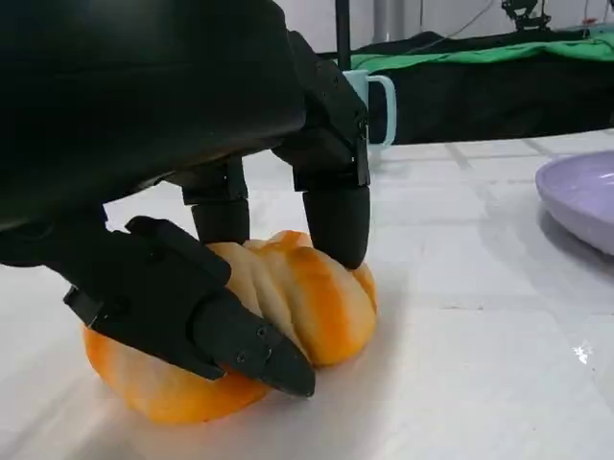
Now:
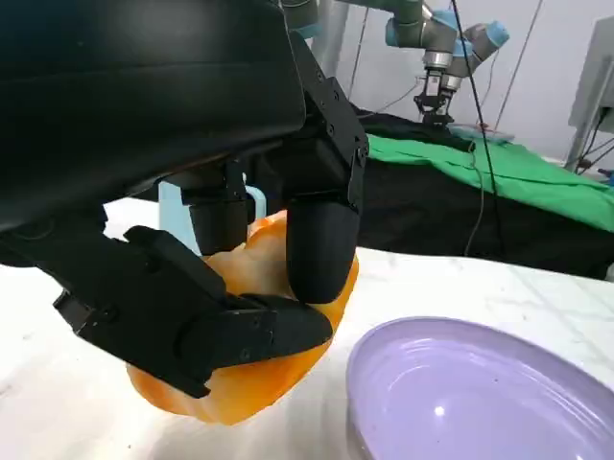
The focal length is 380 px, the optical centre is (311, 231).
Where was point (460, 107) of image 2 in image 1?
[552, 14]
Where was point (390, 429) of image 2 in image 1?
out of view
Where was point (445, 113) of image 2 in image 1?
[541, 14]
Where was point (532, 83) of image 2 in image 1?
out of view
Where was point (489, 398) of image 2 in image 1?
out of view
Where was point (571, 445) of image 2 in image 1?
out of view
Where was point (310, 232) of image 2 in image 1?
moved
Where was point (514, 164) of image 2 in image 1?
out of view
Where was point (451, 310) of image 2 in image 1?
out of view
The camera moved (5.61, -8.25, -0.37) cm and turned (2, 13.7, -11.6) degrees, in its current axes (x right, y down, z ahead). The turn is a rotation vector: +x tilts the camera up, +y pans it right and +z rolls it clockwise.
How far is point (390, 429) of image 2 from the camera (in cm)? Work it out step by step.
In image 1: out of view, so can't triangulate
Depth by eye ≈ 22.9 cm
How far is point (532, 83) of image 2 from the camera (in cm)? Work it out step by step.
In image 1: out of view, so can't triangulate
Depth by eye ≈ 188.9 cm
